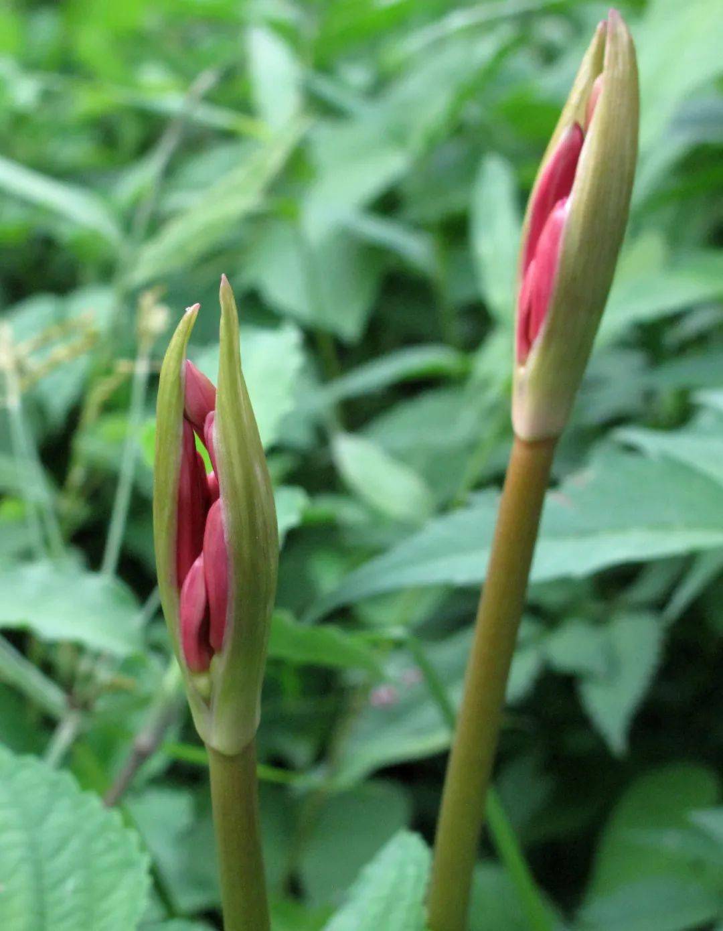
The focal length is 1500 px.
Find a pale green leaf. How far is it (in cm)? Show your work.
Pixel: (215, 211)
Edge pixels: (133, 284), (302, 128)
Size in the image = √((302 − 133)² + (284 − 128)²) = 230 px
True size ≈ 5.3 cm
Distance from the camera = focal length × true size ÷ size in the image = 1500 × 5.3 ÷ 230 = 34.6 cm
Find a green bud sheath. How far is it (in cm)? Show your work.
Pixel: (243, 537)
Edge pixels: (224, 276), (235, 753)
Size in the image = √((235 − 224)² + (753 − 276)²) = 477 px
True size ≈ 5.5 cm
Distance from the camera = focal length × true size ÷ size in the image = 1500 × 5.5 ÷ 477 = 17.3 cm
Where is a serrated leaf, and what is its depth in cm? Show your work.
Pixel: (622, 676)
Edge pixels: (610, 747), (641, 615)
Size in the image = √((641 − 610)² + (747 − 615)²) = 136 px
True size ≈ 2.7 cm
Distance from the camera = focal length × true size ÷ size in the image = 1500 × 2.7 ÷ 136 = 29.8 cm
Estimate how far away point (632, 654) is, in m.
0.302
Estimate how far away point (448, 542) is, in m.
0.248
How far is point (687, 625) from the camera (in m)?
0.339
